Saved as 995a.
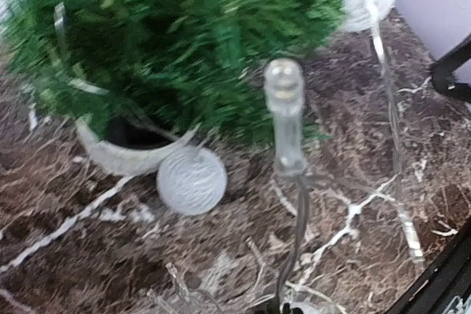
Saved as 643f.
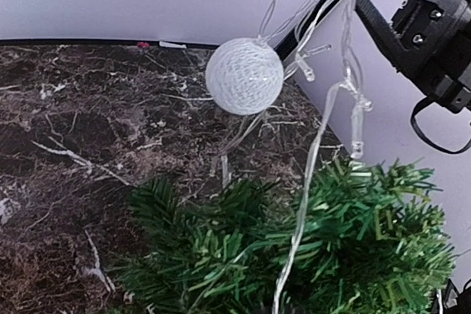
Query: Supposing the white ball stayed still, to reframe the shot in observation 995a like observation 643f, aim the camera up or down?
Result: Down.
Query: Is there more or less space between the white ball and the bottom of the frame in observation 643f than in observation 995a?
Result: More.
